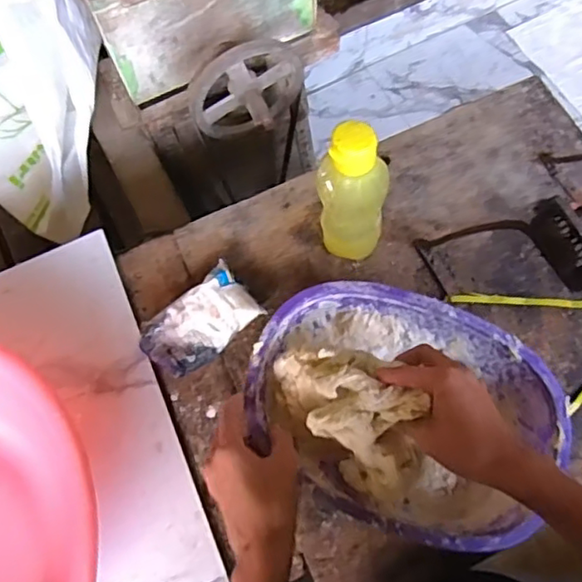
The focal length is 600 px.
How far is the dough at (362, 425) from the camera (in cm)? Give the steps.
Edges: (274, 363), (419, 470)
Real size ≈ 16.7 cm
Size in the image = √((419 - 274)² + (470 - 363)²) = 180 px
Distance = focal length · real size / size in the image = 600 · 16.7 / 180 = 55.7 cm
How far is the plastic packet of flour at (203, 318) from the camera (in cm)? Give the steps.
Edges: (153, 363), (243, 286)
Real size ≈ 13.1 cm
Size in the image = √((243 - 153)² + (363 - 286)²) = 118 px
Distance = focal length · real size / size in the image = 600 · 13.1 / 118 = 66.6 cm
